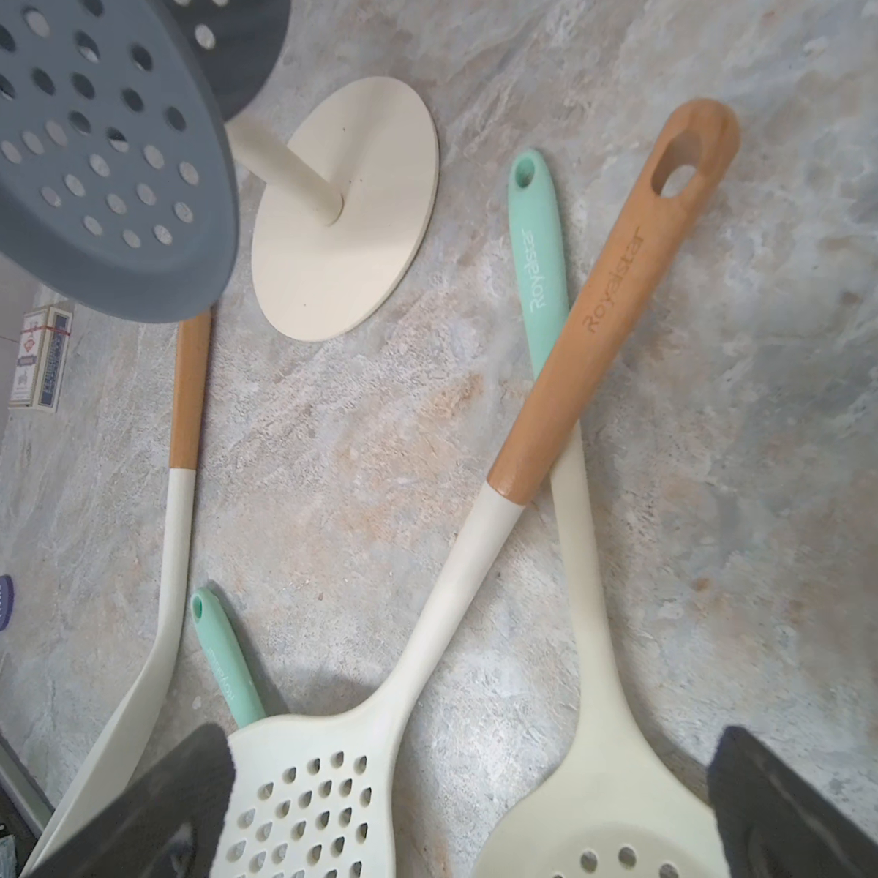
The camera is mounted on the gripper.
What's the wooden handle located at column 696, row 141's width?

0.020m

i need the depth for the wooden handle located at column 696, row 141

0.143m

